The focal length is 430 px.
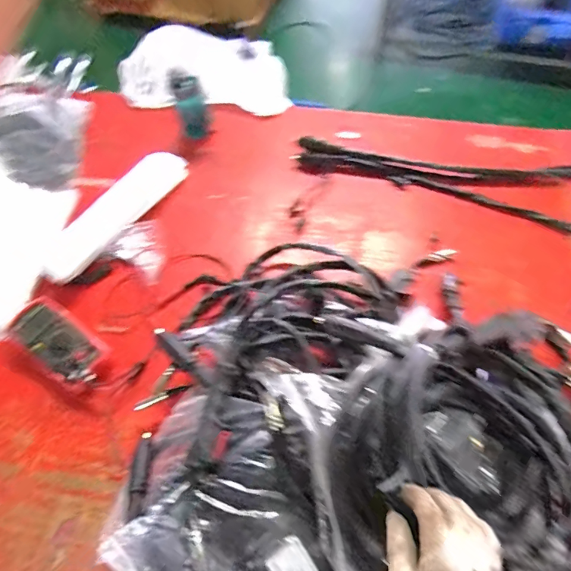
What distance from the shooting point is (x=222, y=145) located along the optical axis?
3.507 feet

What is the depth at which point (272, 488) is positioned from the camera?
23.59 inches

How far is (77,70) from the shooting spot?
1.192 meters

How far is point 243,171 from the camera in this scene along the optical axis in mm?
1035

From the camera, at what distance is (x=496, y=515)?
1.689ft

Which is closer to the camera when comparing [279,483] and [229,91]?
[279,483]

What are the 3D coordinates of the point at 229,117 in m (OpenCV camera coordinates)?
(-0.139, -0.424, 1.085)

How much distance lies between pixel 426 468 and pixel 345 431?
0.358 ft

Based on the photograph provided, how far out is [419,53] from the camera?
2223mm

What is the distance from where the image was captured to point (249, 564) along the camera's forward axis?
0.558 meters

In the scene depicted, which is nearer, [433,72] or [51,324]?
[51,324]

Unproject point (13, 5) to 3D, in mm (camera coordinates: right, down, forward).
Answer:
(-163, -169, 266)

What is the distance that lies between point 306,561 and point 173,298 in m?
0.536

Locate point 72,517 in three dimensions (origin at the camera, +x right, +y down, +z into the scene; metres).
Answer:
(-0.343, 0.376, 0.718)

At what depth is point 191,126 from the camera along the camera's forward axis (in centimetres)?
107.9

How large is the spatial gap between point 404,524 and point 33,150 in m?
1.081

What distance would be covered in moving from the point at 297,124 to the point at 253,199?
0.737 feet

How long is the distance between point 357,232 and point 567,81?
1941 millimetres

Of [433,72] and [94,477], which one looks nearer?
[94,477]

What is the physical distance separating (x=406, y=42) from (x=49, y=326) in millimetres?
2240

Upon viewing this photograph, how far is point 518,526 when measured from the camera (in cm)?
51.4

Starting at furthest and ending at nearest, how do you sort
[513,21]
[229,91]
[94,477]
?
[513,21] → [229,91] → [94,477]

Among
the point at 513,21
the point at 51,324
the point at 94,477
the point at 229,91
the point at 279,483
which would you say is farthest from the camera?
the point at 513,21
